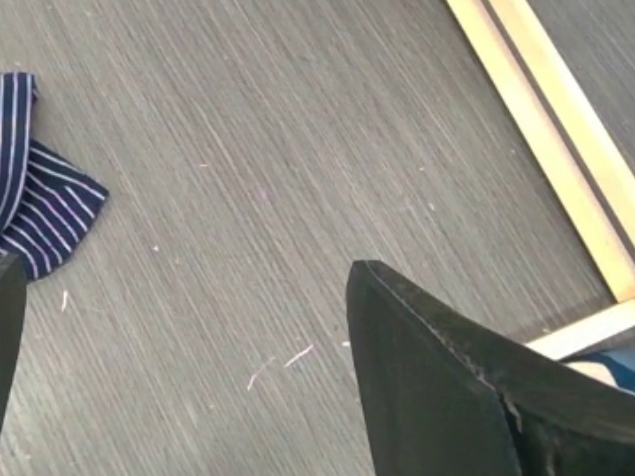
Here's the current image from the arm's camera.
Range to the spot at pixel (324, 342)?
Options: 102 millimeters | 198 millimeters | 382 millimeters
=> 382 millimeters
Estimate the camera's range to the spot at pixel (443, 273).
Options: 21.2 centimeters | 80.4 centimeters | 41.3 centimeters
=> 41.3 centimeters
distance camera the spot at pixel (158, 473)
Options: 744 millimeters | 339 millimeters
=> 339 millimeters
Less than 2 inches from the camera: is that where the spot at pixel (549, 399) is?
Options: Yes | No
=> No
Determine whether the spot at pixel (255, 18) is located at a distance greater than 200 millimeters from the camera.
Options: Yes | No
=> Yes
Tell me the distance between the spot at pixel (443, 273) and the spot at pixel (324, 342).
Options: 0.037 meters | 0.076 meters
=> 0.076 meters
